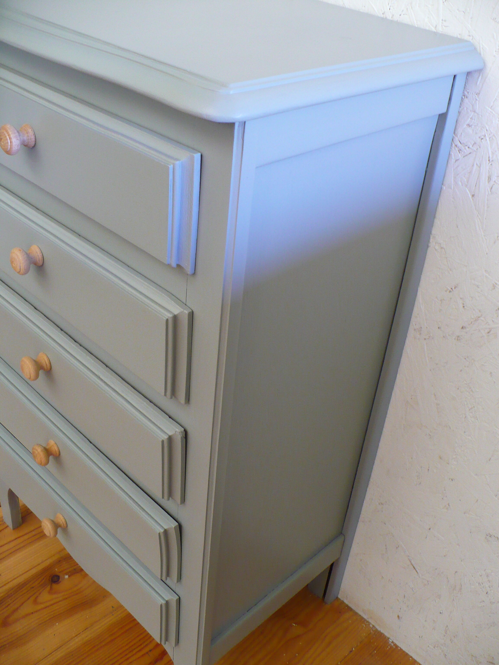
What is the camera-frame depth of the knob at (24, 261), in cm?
88.7
